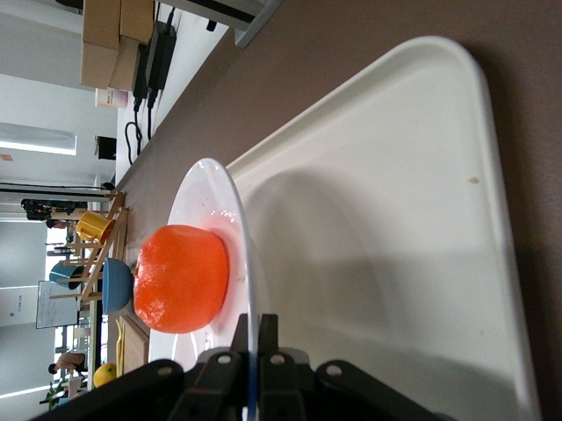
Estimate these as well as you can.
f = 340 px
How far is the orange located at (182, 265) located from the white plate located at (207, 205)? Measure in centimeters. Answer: Approximately 4.7cm.
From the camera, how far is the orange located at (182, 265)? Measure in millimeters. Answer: I'd say 201mm.
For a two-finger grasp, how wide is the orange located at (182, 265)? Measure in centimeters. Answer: 5.5cm, roughly.
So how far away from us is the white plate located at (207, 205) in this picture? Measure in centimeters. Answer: Somewhere near 22.9cm.
